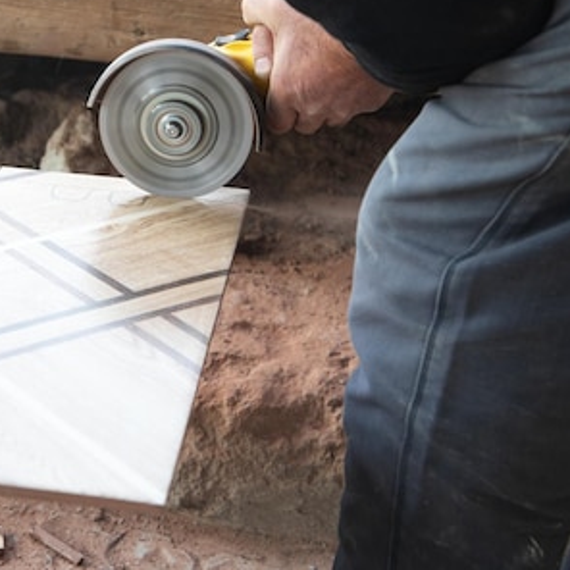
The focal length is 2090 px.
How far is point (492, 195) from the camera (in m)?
1.349
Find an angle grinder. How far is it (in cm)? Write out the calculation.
Location: (180, 112)
Edges: (104, 145), (264, 83)
Size in pixels = √((264 − 104)² + (145 − 83)²) = 172 px
Physical size ≈ 12.8 cm
Depth = focal length × physical size / size in pixels = 2090 × 12.8 / 172 = 155.5 cm
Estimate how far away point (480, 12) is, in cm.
131.6
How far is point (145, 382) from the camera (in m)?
1.332
